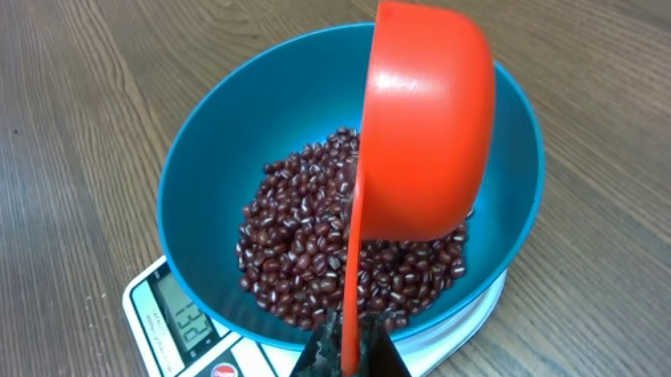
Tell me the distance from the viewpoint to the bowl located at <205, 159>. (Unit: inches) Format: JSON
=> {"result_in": 8.8}
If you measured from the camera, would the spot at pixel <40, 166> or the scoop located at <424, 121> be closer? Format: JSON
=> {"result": "scoop located at <424, 121>"}
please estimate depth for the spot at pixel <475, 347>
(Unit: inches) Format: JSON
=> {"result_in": 9.0}
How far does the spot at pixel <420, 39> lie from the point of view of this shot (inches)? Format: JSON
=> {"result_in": 4.0}
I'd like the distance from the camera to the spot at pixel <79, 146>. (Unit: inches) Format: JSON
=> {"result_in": 15.0}
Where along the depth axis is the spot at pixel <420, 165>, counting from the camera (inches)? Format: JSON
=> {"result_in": 3.9}
